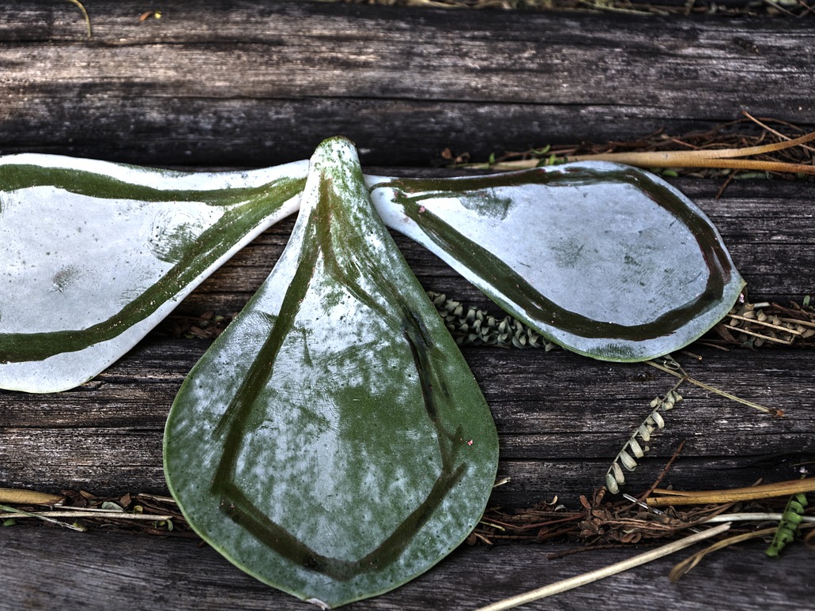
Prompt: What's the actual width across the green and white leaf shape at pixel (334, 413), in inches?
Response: 4.5 in.

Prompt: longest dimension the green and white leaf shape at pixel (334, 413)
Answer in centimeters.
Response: 16.5 cm.

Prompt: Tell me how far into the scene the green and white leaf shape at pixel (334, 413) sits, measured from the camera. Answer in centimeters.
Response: 27.7 cm.

